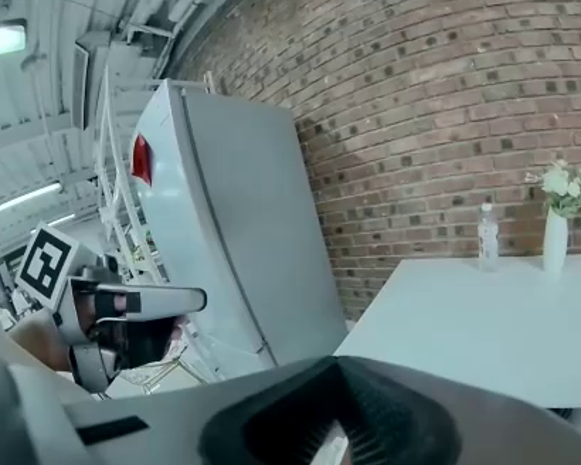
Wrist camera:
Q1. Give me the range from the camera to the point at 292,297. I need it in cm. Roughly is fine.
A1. 80 centimetres.

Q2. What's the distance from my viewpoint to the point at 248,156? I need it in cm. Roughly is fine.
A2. 71 centimetres.

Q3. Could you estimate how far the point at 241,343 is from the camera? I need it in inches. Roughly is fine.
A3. 26 inches.

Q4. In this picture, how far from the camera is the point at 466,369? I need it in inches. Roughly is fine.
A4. 10 inches.

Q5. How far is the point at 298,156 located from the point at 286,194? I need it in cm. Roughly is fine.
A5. 20 centimetres.

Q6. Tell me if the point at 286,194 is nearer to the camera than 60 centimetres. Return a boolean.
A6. False

